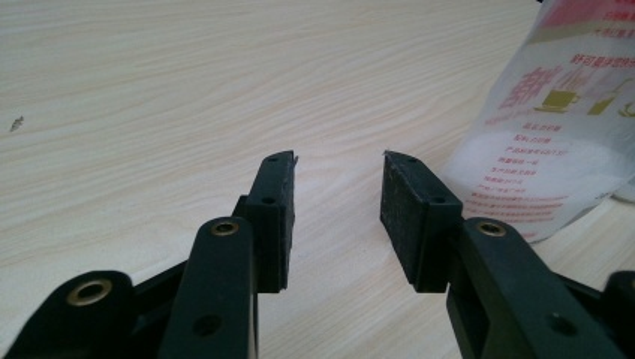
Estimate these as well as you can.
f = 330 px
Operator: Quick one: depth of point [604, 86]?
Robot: 10.9 cm.
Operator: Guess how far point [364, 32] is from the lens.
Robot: 38.1 cm.
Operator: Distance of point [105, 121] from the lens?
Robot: 24.3 cm.
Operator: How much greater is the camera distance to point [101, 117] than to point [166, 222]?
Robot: 4.6 cm.
